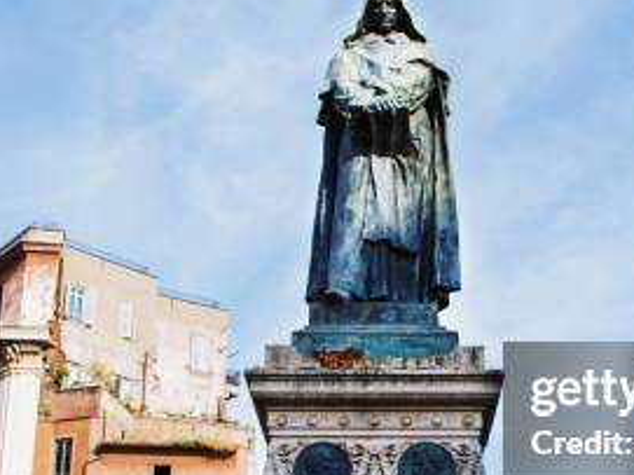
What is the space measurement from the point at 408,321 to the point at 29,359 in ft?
153

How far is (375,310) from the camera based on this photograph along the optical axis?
43.8 ft

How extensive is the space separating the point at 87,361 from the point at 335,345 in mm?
49480

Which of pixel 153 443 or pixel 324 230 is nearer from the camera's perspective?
pixel 324 230

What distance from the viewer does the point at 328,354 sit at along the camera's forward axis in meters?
12.5

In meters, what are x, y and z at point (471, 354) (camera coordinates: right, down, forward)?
(1.43, 1.08, 12.36)

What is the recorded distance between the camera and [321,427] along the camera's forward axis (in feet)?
40.0

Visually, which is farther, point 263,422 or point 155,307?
point 155,307

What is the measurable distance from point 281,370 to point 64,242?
163 ft

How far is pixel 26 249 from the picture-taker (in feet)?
192

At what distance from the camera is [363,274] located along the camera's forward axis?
13536 mm

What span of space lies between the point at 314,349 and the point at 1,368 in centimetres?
4724

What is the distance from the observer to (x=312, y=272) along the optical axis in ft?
45.8

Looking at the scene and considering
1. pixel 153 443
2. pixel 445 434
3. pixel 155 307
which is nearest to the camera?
pixel 445 434

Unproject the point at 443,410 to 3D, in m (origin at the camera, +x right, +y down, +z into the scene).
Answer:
(1.15, 1.57, 12.14)

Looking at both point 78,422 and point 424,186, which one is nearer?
point 424,186

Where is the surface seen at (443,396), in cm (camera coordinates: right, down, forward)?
(114, 144, 1210)

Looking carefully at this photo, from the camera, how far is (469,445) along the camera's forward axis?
39.4 ft

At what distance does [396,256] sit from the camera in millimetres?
13695

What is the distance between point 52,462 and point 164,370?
9.81 metres

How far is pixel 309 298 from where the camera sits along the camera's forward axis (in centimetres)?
1368

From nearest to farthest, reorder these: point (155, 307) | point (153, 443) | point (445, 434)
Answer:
1. point (445, 434)
2. point (153, 443)
3. point (155, 307)

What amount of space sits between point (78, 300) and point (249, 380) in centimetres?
5050
